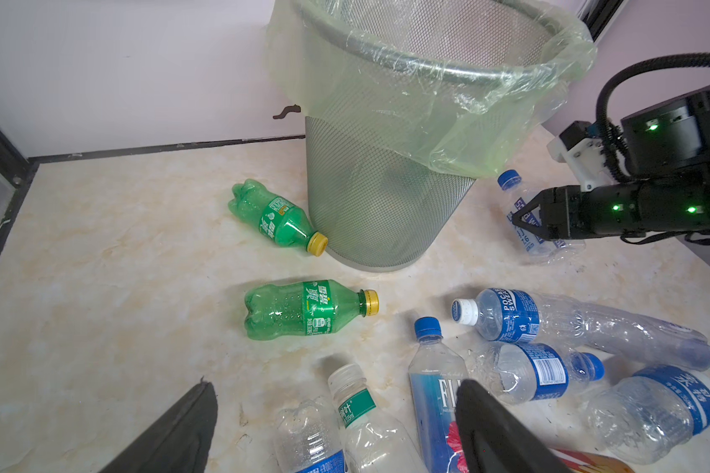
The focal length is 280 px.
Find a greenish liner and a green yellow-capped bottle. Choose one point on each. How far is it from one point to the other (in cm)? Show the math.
Greenish liner: at (470, 108), depth ≈ 19.7 cm
Green yellow-capped bottle: at (304, 308), depth ≈ 31.8 cm
Difference in the image plane ≈ 20.4 cm
Depth difference = 31.8 - 19.7 = 12.1 cm
Distance = √(difference in the image plane² + depth difference²) = √(20.4² + 12.1²) = 23.7 cm
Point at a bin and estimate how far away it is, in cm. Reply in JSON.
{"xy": [383, 208], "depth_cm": 31.9}
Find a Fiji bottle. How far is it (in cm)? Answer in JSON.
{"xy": [436, 391], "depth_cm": 29.1}
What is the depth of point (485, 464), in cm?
8.0
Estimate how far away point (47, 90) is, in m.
0.45
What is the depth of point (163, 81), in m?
0.49
